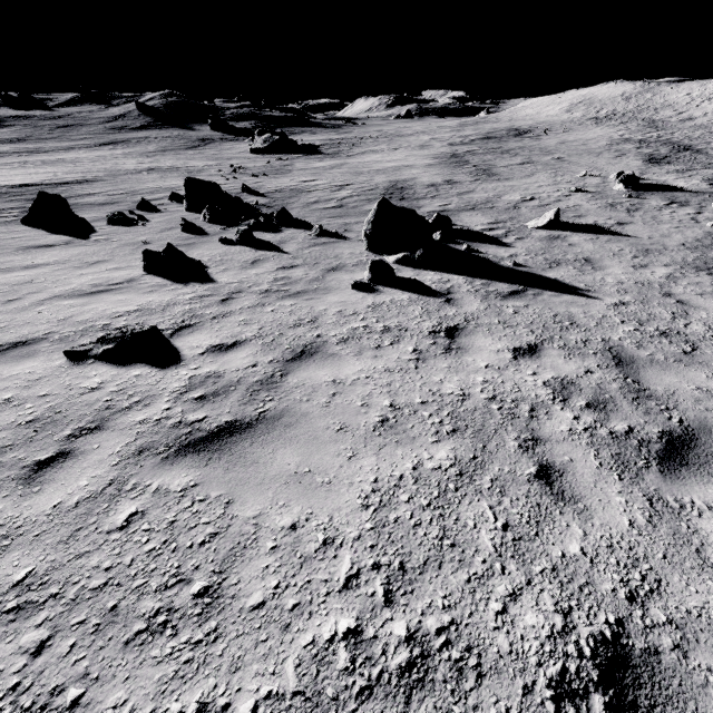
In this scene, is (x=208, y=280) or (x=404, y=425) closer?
(x=404, y=425)

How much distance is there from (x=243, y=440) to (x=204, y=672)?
5.56ft

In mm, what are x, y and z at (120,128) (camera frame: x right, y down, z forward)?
(-45068, -43576, 68188)

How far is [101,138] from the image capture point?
59.7 metres

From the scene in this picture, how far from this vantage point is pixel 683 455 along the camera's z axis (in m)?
3.09

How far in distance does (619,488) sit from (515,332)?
2932mm

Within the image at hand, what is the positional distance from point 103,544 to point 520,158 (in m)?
33.8

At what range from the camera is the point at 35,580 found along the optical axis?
2135 millimetres

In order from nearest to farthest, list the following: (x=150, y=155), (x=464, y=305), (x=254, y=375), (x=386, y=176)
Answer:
(x=254, y=375), (x=464, y=305), (x=386, y=176), (x=150, y=155)

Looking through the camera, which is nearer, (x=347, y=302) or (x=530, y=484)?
(x=530, y=484)

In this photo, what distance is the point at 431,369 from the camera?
4.37 m

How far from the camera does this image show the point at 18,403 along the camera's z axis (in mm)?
3758

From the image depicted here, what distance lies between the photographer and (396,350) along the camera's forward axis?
4820 millimetres

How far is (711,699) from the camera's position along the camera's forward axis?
168 cm

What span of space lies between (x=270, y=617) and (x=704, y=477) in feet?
11.3

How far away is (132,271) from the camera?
27.8 ft

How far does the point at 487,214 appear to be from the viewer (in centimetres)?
1365

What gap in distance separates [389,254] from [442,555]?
7900 mm

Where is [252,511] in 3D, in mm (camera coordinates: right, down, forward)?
(-750, 1119, 2566)

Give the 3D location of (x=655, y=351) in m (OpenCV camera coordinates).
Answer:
(4.03, -0.07, 4.81)

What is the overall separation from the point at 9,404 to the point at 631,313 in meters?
8.62

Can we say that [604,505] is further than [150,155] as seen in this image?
No

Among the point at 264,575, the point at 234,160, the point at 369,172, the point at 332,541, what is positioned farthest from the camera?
the point at 234,160
